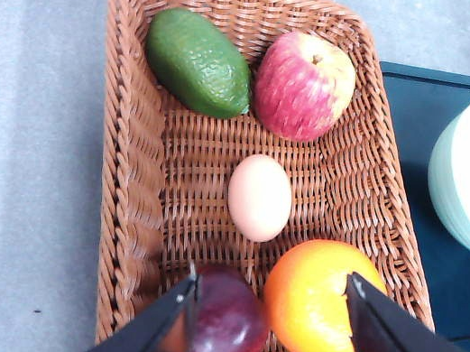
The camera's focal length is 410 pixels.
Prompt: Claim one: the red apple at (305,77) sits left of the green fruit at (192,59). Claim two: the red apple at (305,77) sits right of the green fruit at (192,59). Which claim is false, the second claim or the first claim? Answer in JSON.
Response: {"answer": "the first claim"}

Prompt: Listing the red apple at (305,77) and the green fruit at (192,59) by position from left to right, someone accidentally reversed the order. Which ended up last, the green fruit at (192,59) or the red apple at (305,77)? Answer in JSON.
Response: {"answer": "the green fruit"}

